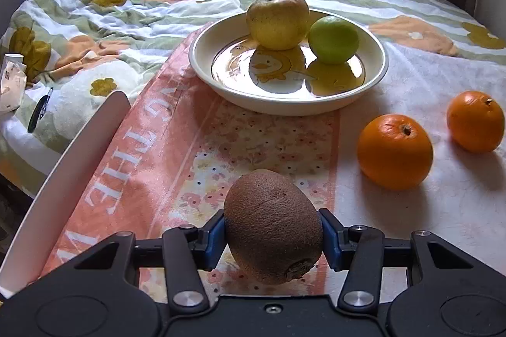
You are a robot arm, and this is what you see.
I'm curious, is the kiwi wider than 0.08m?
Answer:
no
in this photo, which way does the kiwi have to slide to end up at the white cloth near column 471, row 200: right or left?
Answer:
right
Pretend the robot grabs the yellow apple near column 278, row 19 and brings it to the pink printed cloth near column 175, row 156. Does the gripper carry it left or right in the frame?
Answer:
left
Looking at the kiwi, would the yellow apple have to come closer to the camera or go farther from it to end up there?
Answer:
closer
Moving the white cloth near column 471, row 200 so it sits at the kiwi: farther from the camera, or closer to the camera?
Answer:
closer
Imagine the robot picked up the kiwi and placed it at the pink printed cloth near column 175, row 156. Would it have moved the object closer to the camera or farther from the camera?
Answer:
farther
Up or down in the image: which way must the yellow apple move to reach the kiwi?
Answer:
down
